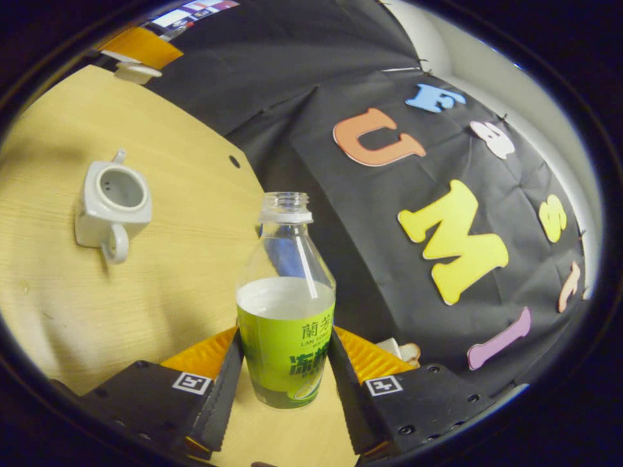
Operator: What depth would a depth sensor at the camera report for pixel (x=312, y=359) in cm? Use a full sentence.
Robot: Looking through the camera, pixel (x=312, y=359) is about 10.5 centimetres away.
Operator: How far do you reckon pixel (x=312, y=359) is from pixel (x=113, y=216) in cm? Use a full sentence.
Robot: The estimated distance from pixel (x=113, y=216) to pixel (x=312, y=359) is 17.0 centimetres.
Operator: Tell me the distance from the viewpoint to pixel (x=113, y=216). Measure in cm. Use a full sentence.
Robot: From the viewpoint of this photo, pixel (x=113, y=216) is 9.3 centimetres away.
